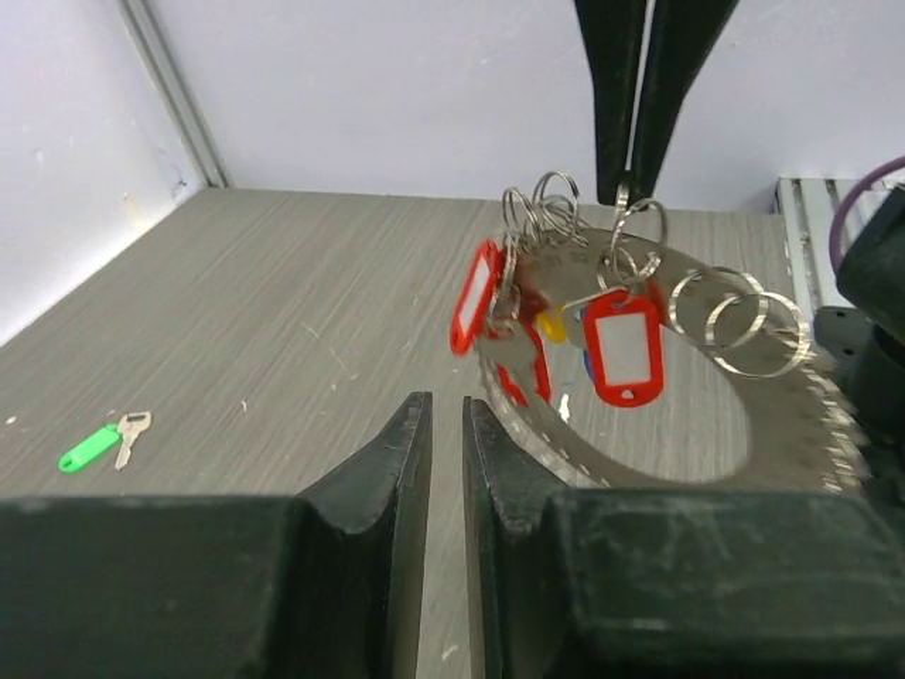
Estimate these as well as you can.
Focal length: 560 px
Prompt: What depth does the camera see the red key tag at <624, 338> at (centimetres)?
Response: 16.5 centimetres.

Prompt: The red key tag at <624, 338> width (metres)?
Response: 0.021 metres.

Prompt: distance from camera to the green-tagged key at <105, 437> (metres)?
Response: 0.428 metres.

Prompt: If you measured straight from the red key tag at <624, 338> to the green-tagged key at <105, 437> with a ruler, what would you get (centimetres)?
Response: 42.3 centimetres.

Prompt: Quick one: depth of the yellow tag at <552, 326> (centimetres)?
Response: 18.0 centimetres.

